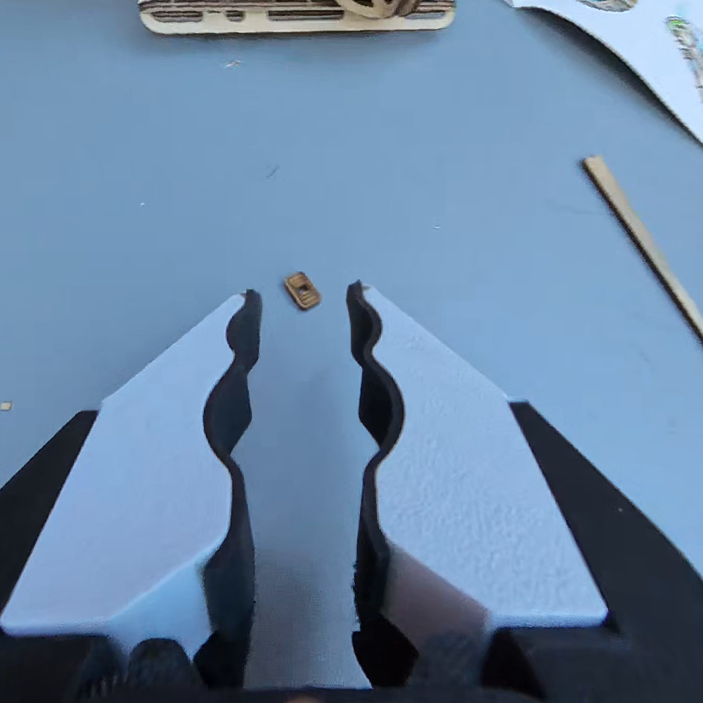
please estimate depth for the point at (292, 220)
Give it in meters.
0.202
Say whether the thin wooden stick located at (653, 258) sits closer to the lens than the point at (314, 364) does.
no
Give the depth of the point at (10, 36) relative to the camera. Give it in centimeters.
21.2
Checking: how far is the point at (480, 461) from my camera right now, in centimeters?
8.6
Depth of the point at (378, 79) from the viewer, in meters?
0.236
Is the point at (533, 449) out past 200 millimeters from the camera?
no
